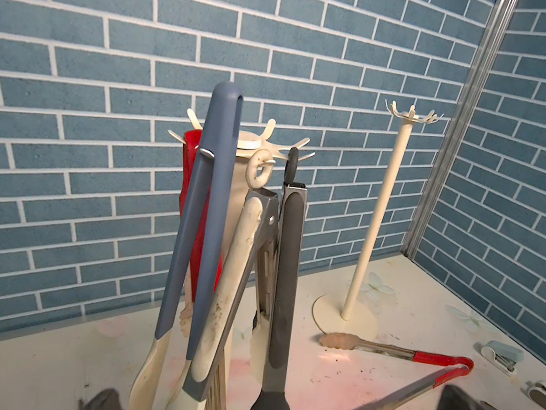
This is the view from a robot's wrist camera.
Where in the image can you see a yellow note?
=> I don't see the yellow note anywhere in the frame.
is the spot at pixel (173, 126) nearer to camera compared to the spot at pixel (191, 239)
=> no
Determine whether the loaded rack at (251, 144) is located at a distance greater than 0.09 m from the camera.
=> yes
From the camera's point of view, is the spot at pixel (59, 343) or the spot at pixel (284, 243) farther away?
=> the spot at pixel (59, 343)
